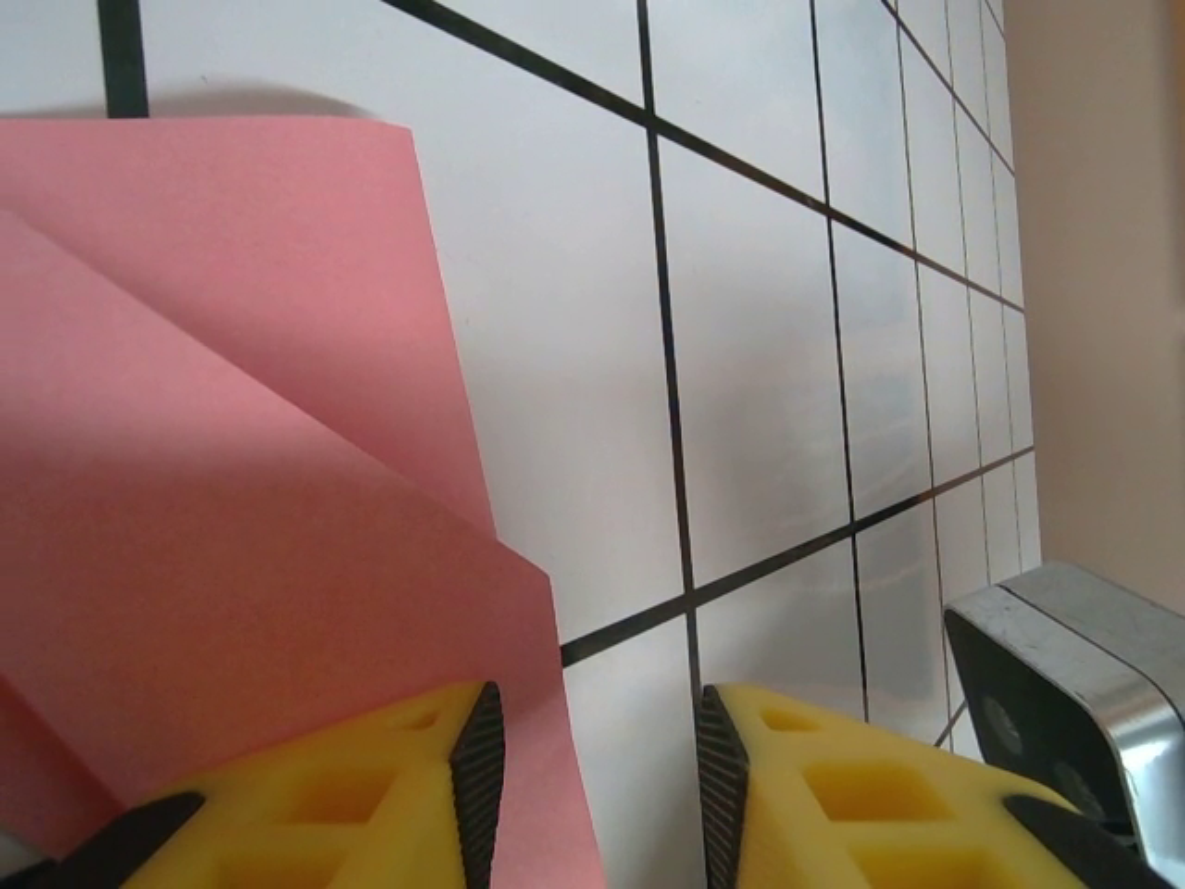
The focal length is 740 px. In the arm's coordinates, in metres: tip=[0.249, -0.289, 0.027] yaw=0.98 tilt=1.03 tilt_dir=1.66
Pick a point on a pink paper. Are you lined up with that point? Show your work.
Pink paper: at (273, 236)
Going straight down, the gripper lands at: (509, 697)
Gap right in the picture ≈ -0.035 m
Gap up in the picture ≈ 0.058 m
Picture right, in the arm's axes = (cos(yaw), sin(yaw)) = (cos(0.98), sin(0.98)) = (0.557, 0.830)
Picture up, in the arm's axes = (-sin(yaw), cos(yaw)) = (-0.830, 0.557)
Move = gap right * picture right + gap up * picture up = -0.035 * (0.557, 0.830) + 0.058 * (-0.830, 0.557) = (-0.068, 0.003) m
Target = tip + move = (0.249, -0.289) + (-0.068, 0.003) = (0.181, -0.286) m
Distance to move = sqrt((-0.068)^2 + 0.003^2) = 0.068 m
Lined up (within 0.02 m)? 0.068 >= 0.02, so no
